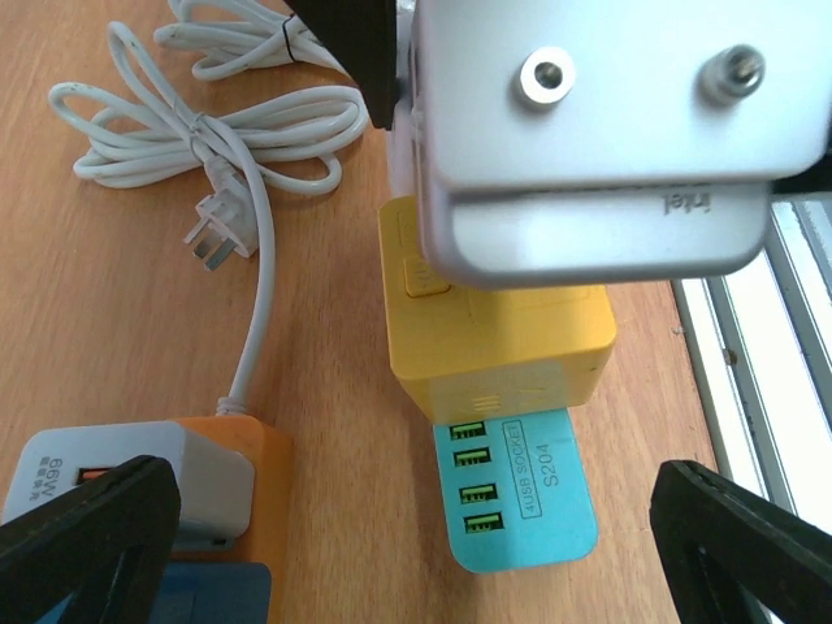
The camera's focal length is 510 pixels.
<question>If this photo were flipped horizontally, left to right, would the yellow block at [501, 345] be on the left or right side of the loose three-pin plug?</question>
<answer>left</answer>
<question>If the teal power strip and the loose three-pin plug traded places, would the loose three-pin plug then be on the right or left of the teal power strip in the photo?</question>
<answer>right</answer>
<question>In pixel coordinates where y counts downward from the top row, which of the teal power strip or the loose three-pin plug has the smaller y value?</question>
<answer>the loose three-pin plug</answer>
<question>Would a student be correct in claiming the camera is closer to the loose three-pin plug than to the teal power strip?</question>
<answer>no</answer>
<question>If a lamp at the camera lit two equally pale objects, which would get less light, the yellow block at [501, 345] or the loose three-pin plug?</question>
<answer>the loose three-pin plug</answer>
